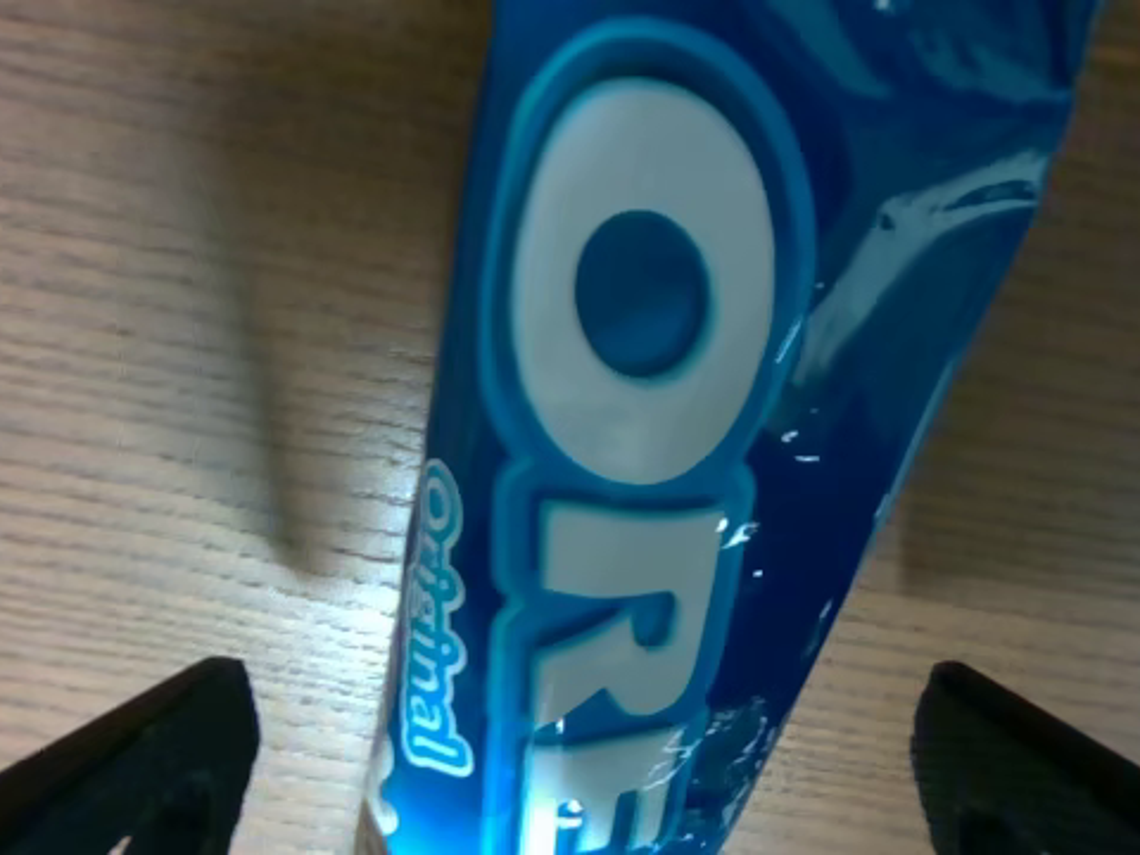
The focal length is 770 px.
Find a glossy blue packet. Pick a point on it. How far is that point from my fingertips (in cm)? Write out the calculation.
Where the fingertips would meet: at (569, 701), depth ≈ 9.5 cm
Glossy blue packet: at (644, 357), depth ≈ 6.0 cm
Forward = object depth - fingertip depth = 6.0 - 9.5 = -3.5 cm
Right of the fingertips ≈ 0.6 cm
Down from the fingertips ≈ -3.9 cm
Straight-line distance = √(forward² + right² + down²) = √((-3.5)² + 0.6² + (-3.9)²) = 5.3 cm
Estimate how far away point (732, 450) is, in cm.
6.2
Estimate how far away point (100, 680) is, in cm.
12.2
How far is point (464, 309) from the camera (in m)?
0.065
